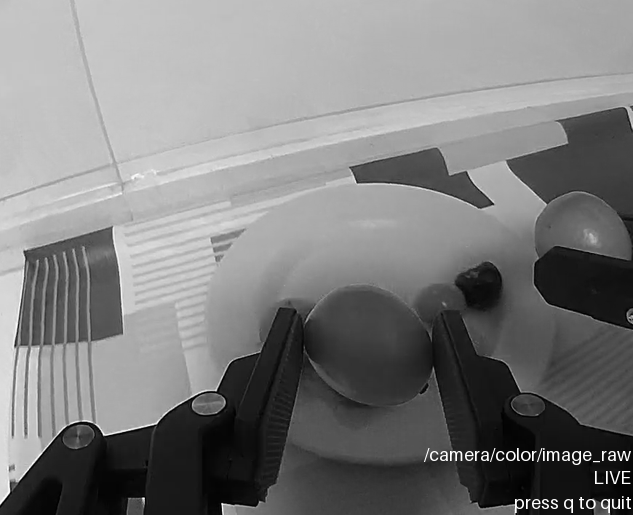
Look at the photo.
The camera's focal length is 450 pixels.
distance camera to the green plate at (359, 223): 332 millimetres.
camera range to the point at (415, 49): 334 millimetres.
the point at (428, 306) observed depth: 258 millimetres.
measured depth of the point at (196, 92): 307 millimetres.
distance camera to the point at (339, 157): 366 millimetres.
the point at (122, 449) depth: 80 millimetres.
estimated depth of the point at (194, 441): 76 millimetres.
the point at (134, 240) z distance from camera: 330 millimetres.
